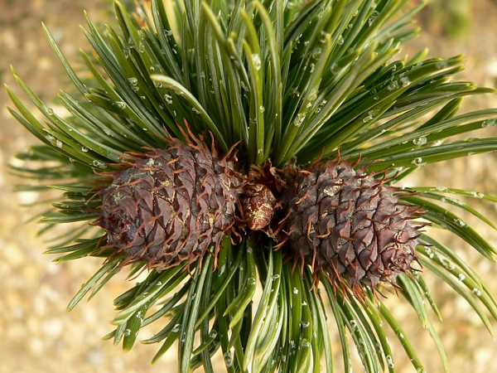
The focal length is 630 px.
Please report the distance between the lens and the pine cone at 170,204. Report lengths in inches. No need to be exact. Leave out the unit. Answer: 5
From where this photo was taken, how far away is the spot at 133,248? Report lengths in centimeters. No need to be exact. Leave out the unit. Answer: 13
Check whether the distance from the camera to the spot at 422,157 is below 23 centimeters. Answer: yes
